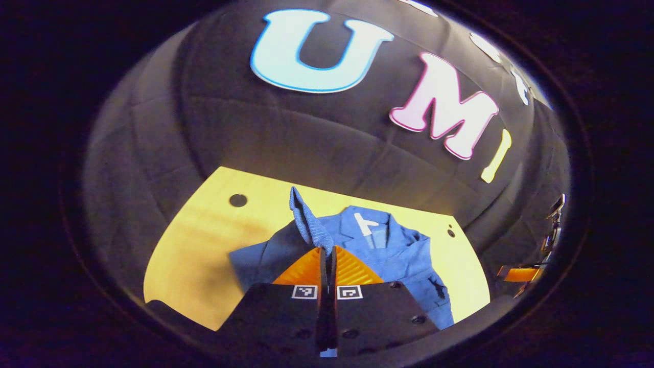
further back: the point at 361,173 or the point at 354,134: point at 361,173
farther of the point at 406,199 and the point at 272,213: point at 406,199
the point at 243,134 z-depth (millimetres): 418
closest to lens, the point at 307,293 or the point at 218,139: point at 307,293
